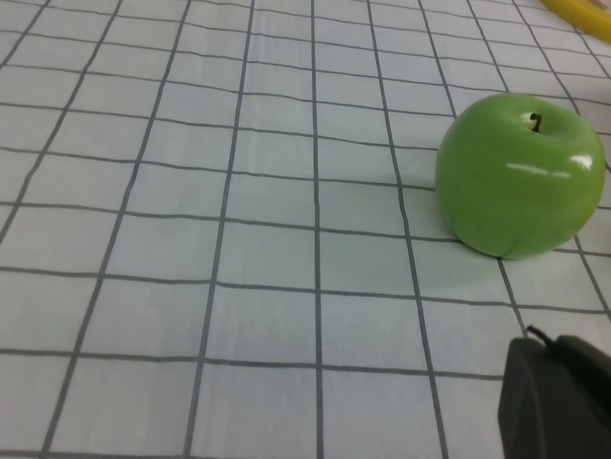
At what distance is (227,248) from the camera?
279mm

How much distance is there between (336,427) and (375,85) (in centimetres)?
25.7

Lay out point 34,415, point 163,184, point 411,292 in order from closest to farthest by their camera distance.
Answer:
point 34,415 → point 411,292 → point 163,184

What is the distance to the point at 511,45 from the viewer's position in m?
0.475

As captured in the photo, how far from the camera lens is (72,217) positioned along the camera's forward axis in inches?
11.08

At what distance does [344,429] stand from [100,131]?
21.5 cm

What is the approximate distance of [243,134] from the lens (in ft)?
1.128

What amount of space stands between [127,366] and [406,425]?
0.369 ft

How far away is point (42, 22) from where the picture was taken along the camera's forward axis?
40.5 cm

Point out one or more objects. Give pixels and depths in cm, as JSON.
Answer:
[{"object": "green apple", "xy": [521, 174], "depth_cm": 25.6}]

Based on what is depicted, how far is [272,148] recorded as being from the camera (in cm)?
33.8

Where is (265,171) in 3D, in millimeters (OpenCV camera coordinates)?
(-22, -32, 323)

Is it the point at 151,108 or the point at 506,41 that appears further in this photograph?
the point at 506,41

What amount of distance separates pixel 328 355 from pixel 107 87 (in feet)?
0.739

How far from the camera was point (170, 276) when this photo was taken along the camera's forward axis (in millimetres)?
263

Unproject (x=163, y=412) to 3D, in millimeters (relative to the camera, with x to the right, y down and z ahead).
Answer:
(-53, 69, 217)

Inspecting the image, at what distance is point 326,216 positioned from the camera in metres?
0.303

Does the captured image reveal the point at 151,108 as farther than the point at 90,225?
Yes
